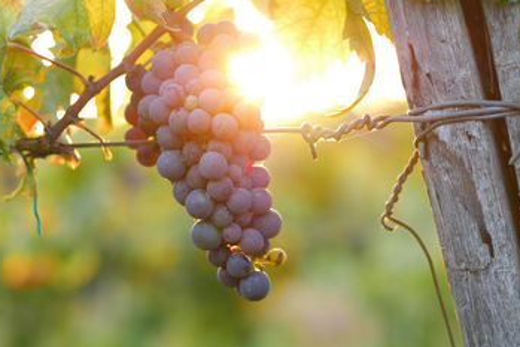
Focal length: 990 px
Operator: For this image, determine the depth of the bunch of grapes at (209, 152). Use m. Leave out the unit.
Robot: 0.52
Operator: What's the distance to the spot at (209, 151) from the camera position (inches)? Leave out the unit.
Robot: 20
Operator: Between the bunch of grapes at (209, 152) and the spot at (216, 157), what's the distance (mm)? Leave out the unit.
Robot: 6
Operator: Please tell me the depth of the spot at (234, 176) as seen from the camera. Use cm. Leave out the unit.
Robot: 52
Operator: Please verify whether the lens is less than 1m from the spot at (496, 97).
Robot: yes
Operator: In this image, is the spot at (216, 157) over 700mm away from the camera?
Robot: no
